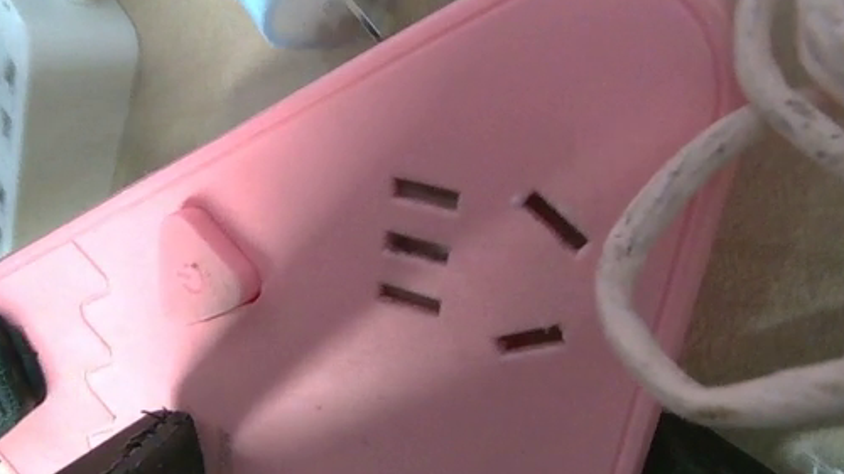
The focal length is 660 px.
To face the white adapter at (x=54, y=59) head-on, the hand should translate 10.1 centimetres left and 3.2 centimetres up.
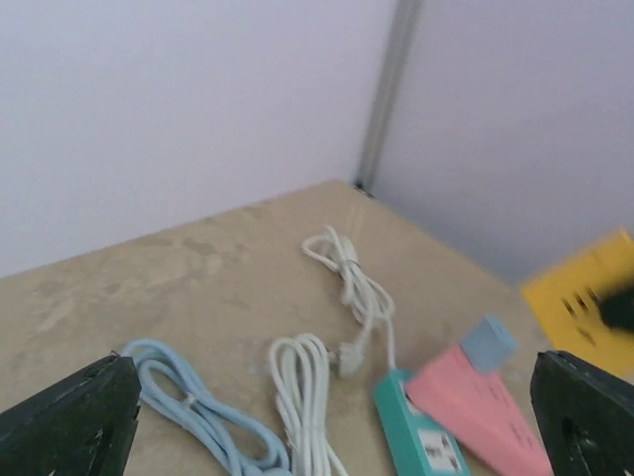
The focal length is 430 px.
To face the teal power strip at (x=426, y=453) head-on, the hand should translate 7.6 centimetres right and 24.2 centimetres down.
